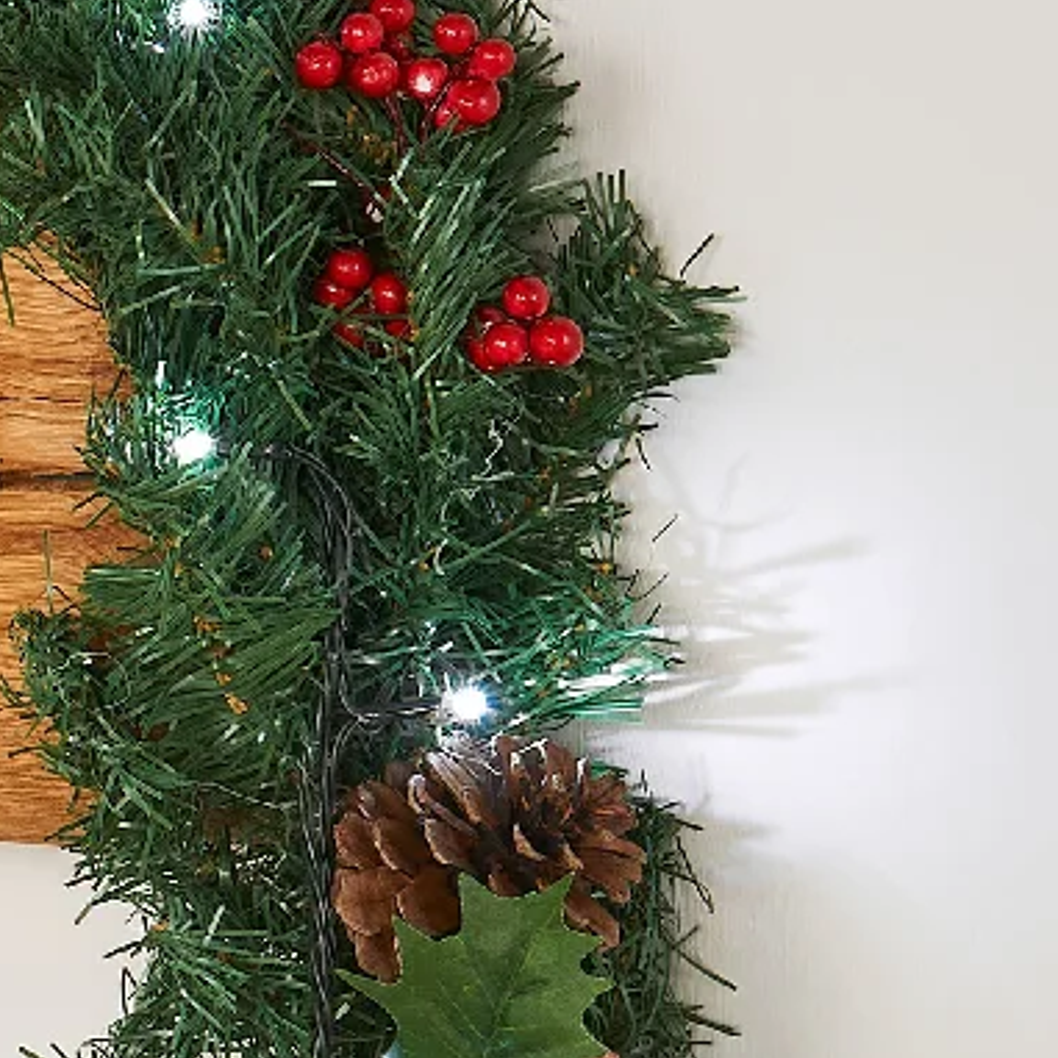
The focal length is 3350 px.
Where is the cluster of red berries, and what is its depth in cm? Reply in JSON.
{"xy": [406, 68], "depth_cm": 69.6}
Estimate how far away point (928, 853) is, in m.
0.700
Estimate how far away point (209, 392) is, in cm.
70.9
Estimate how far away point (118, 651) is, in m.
0.724
